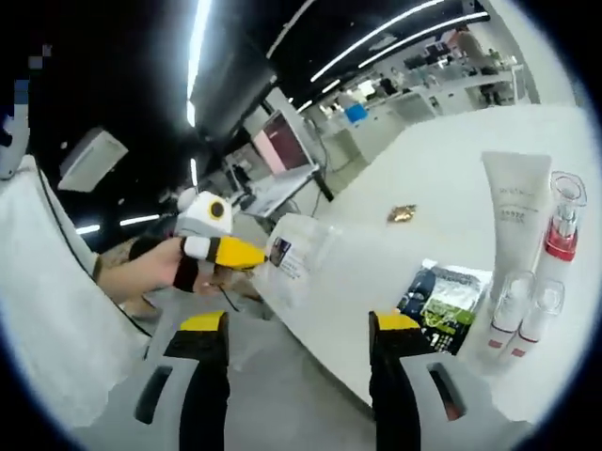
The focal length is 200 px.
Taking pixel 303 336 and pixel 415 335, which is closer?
pixel 415 335

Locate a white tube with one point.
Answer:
[514, 200]

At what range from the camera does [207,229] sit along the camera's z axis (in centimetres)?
25.0

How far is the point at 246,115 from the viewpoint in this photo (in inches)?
24.77

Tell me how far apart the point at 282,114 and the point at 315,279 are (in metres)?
0.524

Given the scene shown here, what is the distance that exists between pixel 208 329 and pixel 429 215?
0.411m

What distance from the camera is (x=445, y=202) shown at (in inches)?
13.11

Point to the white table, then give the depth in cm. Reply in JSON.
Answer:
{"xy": [443, 160], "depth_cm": 45.4}

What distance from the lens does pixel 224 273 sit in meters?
0.239

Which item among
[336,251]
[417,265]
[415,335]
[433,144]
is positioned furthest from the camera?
[433,144]

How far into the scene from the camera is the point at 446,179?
385 mm

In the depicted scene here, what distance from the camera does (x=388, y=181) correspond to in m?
0.568

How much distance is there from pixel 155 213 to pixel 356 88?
5.624m

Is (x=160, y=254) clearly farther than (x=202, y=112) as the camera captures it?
No

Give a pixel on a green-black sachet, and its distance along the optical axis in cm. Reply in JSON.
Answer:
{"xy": [435, 296], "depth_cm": 20.8}

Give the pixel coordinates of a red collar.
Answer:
(562,225)

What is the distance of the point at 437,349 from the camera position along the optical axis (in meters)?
0.151

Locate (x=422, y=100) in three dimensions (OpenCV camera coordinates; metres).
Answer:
(1.159, -1.177, 1.298)

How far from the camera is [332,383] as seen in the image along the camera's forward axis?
0.204 m

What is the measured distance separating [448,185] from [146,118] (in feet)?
11.403

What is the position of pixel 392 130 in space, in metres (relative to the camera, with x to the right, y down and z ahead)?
(1.200, -1.225, 2.107)

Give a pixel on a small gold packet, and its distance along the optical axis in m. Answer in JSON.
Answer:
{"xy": [403, 213], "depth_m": 0.404}
